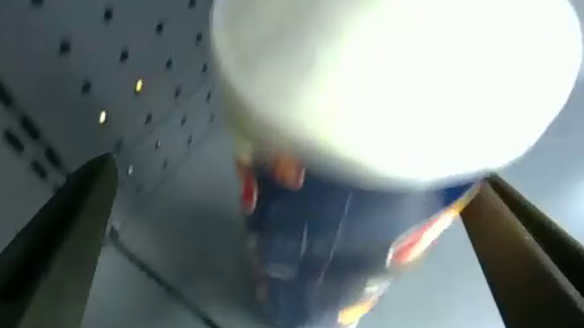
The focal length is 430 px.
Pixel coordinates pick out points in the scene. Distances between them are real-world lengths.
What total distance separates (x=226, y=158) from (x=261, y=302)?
109 mm

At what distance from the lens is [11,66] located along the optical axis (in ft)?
0.54

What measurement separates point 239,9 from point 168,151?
0.21 metres

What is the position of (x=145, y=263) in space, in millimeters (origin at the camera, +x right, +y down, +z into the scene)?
(-94, 63, 264)

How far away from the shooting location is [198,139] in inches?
12.29

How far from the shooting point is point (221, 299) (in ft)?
0.84

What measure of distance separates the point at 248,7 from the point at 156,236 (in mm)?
218

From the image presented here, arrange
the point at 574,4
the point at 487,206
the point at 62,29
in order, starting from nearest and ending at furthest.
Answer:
the point at 487,206
the point at 62,29
the point at 574,4

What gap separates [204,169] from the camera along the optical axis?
0.30 meters

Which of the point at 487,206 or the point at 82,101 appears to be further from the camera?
the point at 82,101

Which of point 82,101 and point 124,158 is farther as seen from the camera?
point 124,158

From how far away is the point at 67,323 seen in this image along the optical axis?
86 mm

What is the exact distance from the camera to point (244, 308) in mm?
253

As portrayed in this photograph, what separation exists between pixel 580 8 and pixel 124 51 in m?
0.41

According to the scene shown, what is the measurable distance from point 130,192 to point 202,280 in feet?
0.24

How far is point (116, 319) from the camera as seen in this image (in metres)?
0.24

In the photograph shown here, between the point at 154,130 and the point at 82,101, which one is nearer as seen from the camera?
the point at 82,101

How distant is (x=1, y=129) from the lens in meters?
0.17

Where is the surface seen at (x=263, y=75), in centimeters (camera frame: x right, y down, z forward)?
(-0.6, -1.7, 8.4)

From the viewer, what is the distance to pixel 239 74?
0.09m

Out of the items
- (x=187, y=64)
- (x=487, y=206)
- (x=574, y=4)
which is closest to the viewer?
(x=487, y=206)

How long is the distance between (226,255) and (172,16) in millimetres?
145

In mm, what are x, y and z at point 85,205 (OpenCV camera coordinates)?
(-49, 10, 98)
